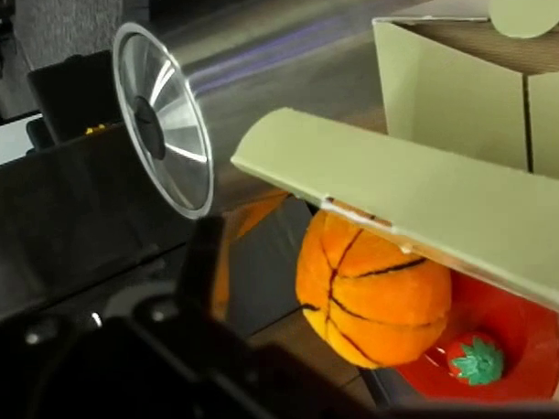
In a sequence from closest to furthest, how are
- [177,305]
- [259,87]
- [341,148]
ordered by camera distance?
[177,305]
[341,148]
[259,87]

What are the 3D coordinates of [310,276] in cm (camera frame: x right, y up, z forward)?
(2.6, -5.5, 55.6)

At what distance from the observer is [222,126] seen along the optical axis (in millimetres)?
337

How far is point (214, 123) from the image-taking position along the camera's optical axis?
33.5 centimetres

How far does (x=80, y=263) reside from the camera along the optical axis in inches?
90.87

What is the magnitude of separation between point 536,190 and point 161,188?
279mm

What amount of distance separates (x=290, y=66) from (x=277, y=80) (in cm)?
1.2

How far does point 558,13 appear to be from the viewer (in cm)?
21.6

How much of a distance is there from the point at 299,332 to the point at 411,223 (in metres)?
2.45

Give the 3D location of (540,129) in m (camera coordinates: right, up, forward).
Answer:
(0.091, 0.028, 0.231)

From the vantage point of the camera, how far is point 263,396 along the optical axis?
8.8cm

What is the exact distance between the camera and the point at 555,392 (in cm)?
52.4

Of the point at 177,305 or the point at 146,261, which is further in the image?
the point at 146,261

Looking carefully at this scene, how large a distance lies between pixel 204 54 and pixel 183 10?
3.2 centimetres

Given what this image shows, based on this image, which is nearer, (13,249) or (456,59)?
(456,59)

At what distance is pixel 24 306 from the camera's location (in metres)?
2.22

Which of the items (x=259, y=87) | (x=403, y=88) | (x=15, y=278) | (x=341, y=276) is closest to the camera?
(x=403, y=88)

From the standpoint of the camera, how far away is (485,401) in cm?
57.1

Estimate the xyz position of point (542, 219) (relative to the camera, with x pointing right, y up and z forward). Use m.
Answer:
(0.064, -0.002, 0.162)

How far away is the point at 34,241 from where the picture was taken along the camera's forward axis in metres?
2.30

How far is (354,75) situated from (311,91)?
0.098ft

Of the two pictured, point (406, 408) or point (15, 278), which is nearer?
point (406, 408)

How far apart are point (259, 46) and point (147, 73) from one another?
0.06 m
